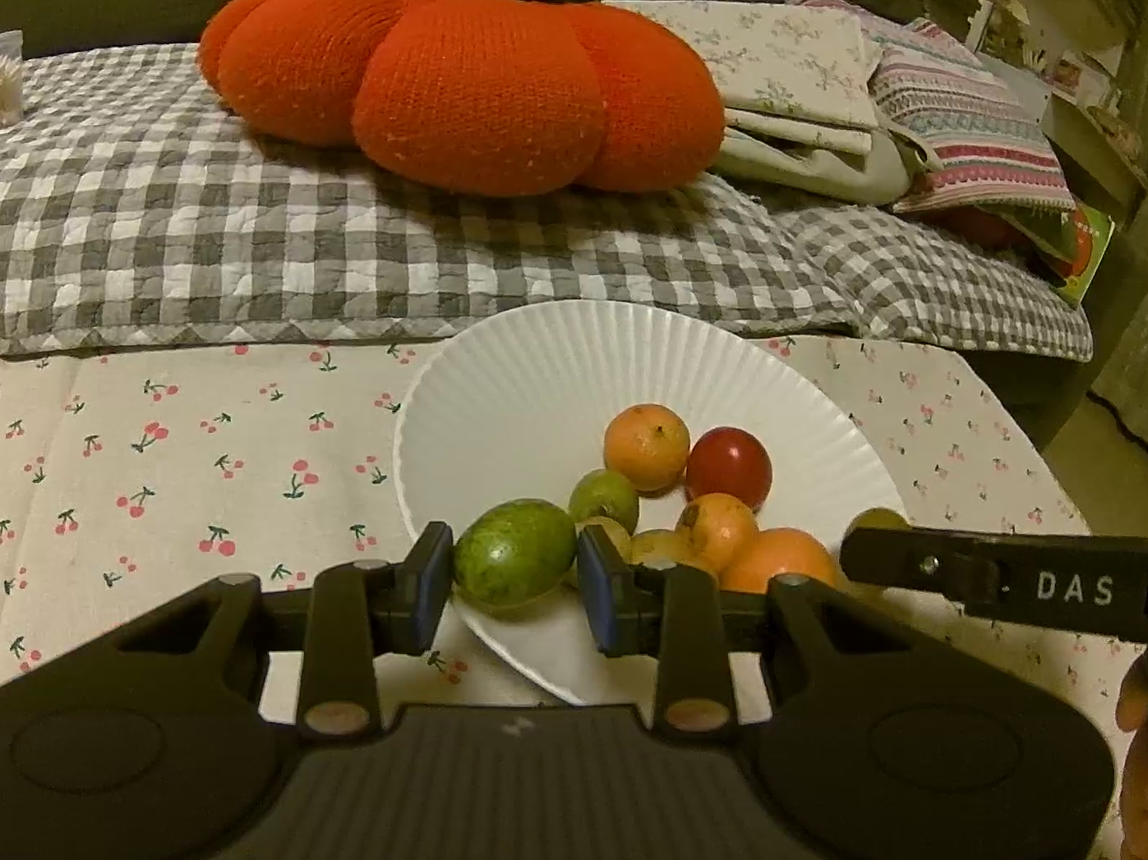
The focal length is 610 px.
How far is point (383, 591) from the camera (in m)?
0.107
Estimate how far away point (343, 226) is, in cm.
29.2
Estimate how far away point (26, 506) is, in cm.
18.5
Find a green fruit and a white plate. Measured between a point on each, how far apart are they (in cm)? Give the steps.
Green fruit: pixel (517, 551), depth ≈ 15.0 cm
White plate: pixel (508, 414), depth ≈ 24.6 cm
Offset in the image plane ≈ 3.1 cm
Depth offset = 24.6 - 15.0 = 9.6 cm
Total distance = sqrt(offset in the image plane^2 + depth offset^2) = sqrt(3.1^2 + 9.6^2) = 10.1 cm
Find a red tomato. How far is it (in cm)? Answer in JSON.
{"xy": [727, 462], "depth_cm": 23.0}
